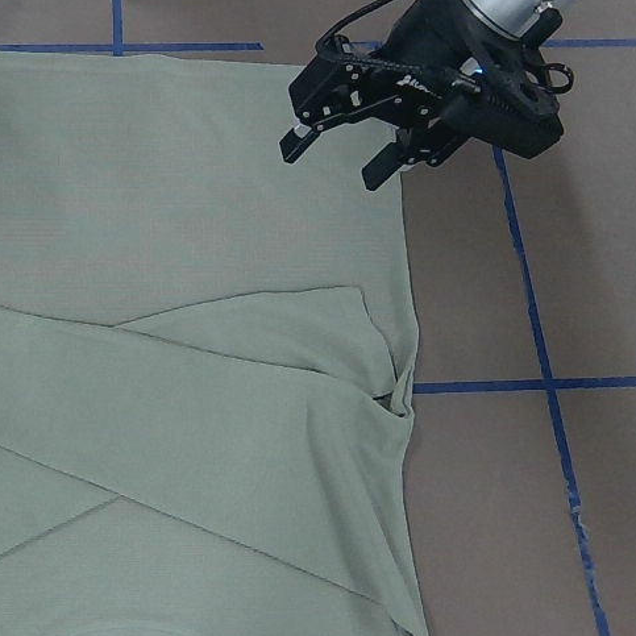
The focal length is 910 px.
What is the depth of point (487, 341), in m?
0.88
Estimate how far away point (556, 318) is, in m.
0.89
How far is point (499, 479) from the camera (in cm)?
81.6
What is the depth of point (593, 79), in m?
1.01
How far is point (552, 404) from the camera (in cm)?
84.9
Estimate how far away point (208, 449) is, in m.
0.81
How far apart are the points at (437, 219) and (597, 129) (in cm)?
21.8
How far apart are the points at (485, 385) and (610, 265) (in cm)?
19.7
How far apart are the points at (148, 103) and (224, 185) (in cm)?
12.5
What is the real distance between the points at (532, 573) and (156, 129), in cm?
55.2
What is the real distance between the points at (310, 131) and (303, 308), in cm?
23.5
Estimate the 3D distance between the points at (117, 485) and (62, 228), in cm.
26.2
